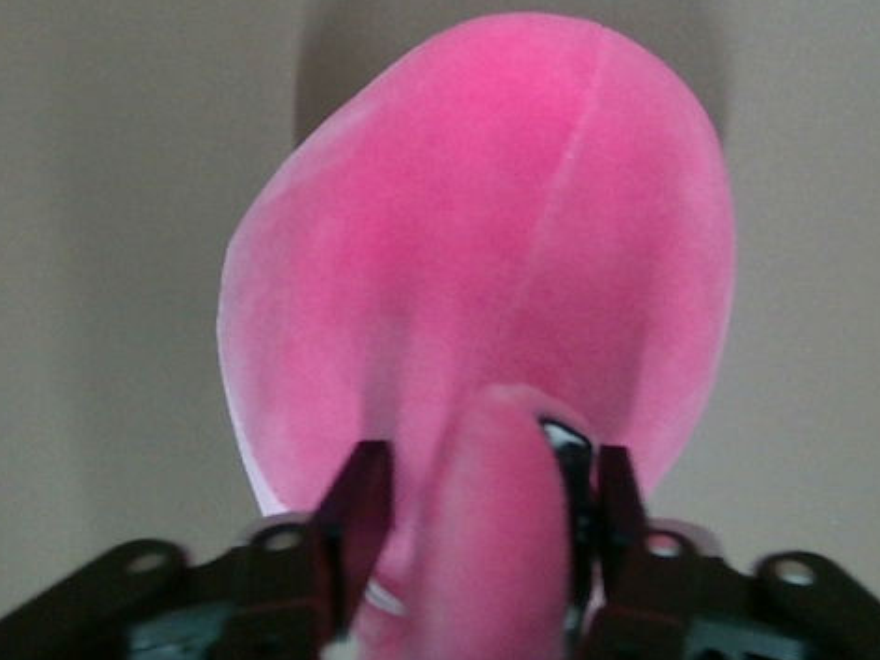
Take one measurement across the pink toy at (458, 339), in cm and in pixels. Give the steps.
Actual size ~ 11.5 cm
Endpoints: (241, 223), (675, 455)
Size in the image = sqrt((675 - 241)**2 + (455 - 223)**2) = 492 px
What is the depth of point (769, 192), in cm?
25.1
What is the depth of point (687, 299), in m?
0.162
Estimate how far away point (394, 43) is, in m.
0.243
